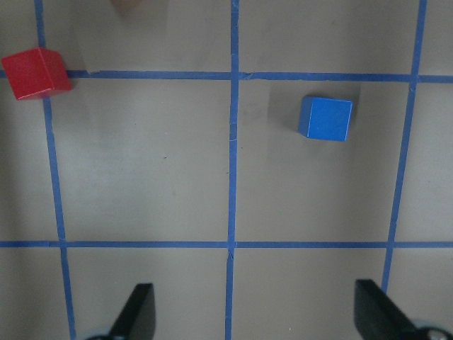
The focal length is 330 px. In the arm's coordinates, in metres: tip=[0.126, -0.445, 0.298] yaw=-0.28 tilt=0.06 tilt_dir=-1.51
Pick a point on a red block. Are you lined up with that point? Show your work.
Red block: at (35, 71)
Going straight down, the gripper lands at: (232, 174)
Gap right in the picture: about -0.225 m
Gap up in the picture: about 0.137 m
Picture right, in the arm's axes = (cos(yaw), sin(yaw)) = (cos(-0.28), sin(-0.28)) = (0.961, -0.276)
Picture up, in the arm's axes = (-sin(yaw), cos(yaw)) = (0.276, 0.961)
Move = gap right * picture right + gap up * picture up = -0.225 * (0.961, -0.276) + 0.137 * (0.276, 0.961) = (-0.178, 0.194) m
New position = tip + move = (0.126, -0.445) + (-0.178, 0.194) = (-0.052, -0.251) m
Length of the move = sqrt((-0.178)^2 + 0.194^2) = 0.263 m
Lined up (within 0.02 m)? 0.263 >= 0.02, so no
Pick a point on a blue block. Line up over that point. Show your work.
Blue block: at (324, 116)
Going straight down, the gripper lands at: (232, 174)
Gap right in the picture: about 0.111 m
Gap up in the picture: about 0.078 m
Picture right, in the arm's axes = (cos(yaw), sin(yaw)) = (cos(-0.28), sin(-0.28)) = (0.961, -0.276)
Picture up, in the arm's axes = (-sin(yaw), cos(yaw)) = (0.276, 0.961)
Move = gap right * picture right + gap up * picture up = 0.111 * (0.961, -0.276) + 0.078 * (0.276, 0.961) = (0.128, 0.044) m
New position = tip + move = (0.126, -0.445) + (0.128, 0.044) = (0.254, -0.401) m
Length of the move = sqrt(0.128^2 + 0.044^2) = 0.135 m
Lined up already (within 0.02 m)? 0.135 >= 0.02, so no
